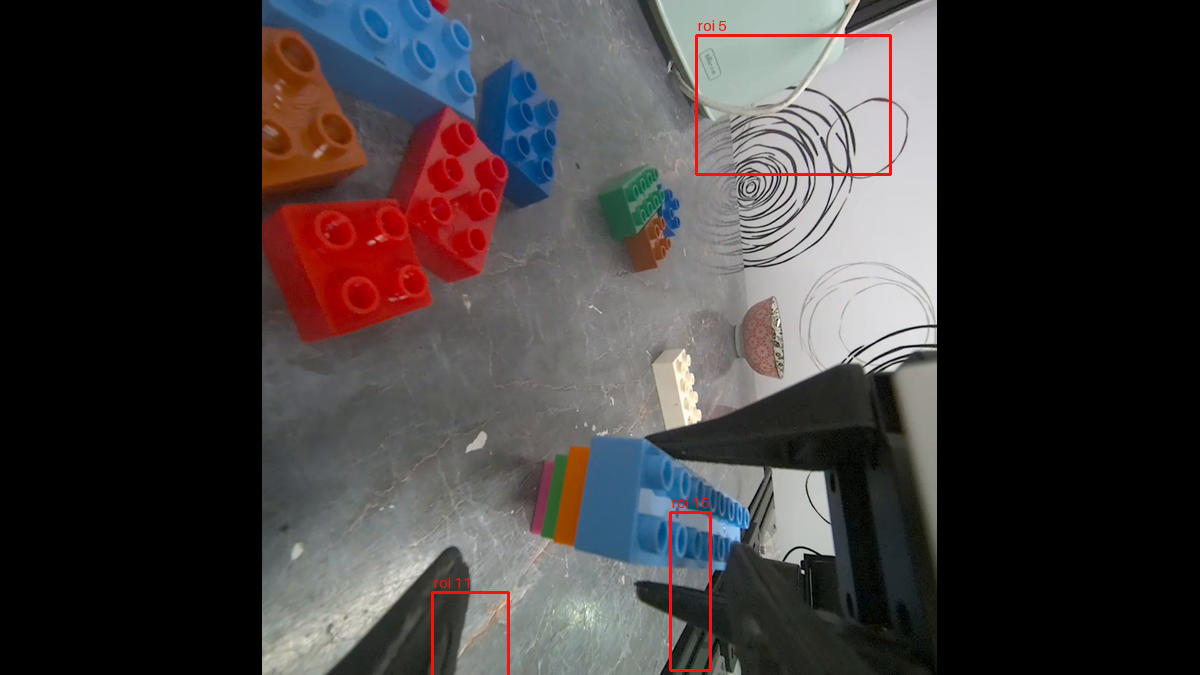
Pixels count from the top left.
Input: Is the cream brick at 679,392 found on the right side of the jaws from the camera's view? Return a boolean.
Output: True
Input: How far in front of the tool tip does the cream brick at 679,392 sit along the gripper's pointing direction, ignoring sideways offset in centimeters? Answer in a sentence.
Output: In the gripper's forward direction, the gap from the tips to the cream brick at 679,392 measures 19.2 cm.
